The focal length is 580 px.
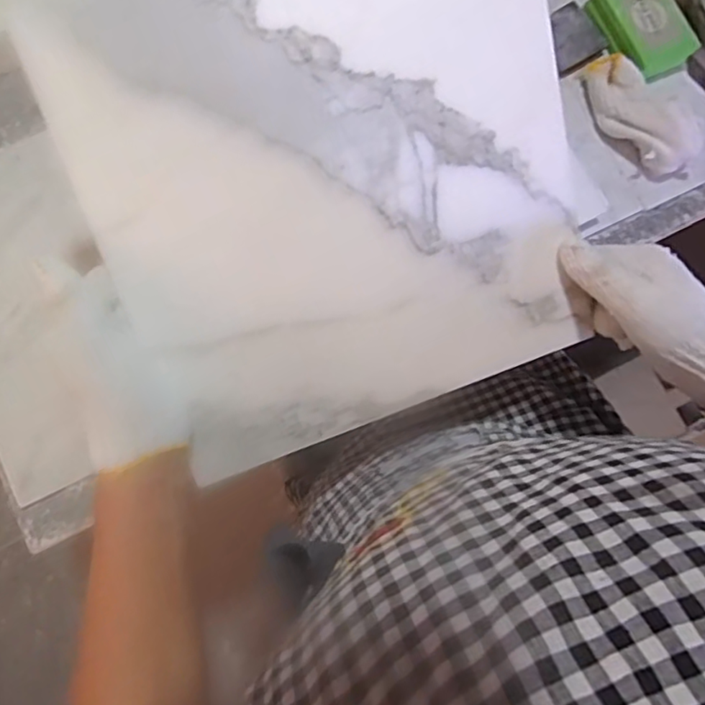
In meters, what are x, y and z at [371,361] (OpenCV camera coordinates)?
(0.011, 0.005, 0.397)

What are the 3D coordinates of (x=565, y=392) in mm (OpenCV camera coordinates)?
(192, 35, 558)

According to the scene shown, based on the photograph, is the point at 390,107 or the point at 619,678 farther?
the point at 390,107

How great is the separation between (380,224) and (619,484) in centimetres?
20.0

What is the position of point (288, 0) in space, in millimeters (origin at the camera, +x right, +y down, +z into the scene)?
(-36, -195, 305)

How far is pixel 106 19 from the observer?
28.6cm

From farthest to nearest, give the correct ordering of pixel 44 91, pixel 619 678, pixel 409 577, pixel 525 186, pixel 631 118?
pixel 631 118 → pixel 525 186 → pixel 44 91 → pixel 409 577 → pixel 619 678

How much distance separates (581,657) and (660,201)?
48.8cm

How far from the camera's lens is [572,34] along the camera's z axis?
0.559m

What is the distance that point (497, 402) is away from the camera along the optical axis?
22.17 inches

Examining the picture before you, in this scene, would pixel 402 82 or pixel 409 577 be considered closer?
pixel 409 577

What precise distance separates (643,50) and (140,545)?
58.3cm

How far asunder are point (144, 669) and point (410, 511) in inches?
6.14

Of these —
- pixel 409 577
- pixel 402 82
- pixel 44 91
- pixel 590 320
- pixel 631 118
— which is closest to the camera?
pixel 409 577

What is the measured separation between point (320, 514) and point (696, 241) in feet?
4.734

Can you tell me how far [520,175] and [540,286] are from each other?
0.078 meters

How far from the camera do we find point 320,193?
349 mm

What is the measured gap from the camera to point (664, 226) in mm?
566

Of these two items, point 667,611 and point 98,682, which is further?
point 98,682

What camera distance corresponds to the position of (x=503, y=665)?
0.188m

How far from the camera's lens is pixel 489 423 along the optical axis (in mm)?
544

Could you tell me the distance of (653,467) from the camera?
250 millimetres

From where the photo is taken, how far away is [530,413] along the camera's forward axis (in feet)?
1.788
